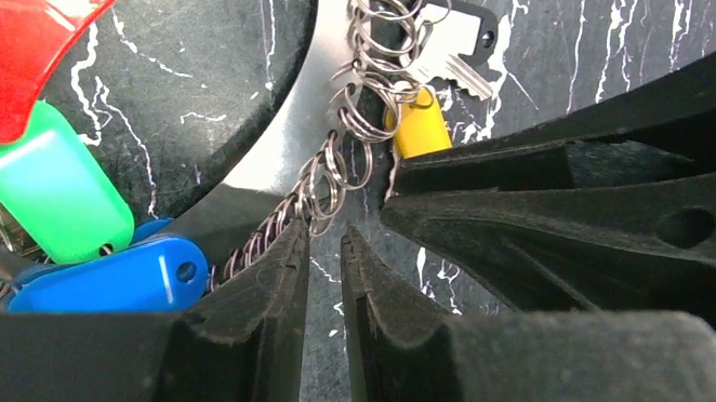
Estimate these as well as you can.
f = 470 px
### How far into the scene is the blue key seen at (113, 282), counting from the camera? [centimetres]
12 centimetres

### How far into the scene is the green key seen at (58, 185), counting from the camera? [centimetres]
11 centimetres

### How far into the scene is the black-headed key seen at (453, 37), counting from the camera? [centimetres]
18 centimetres

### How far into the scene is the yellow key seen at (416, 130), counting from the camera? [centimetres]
17 centimetres

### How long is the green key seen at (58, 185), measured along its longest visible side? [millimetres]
33 millimetres

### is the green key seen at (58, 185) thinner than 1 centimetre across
nope

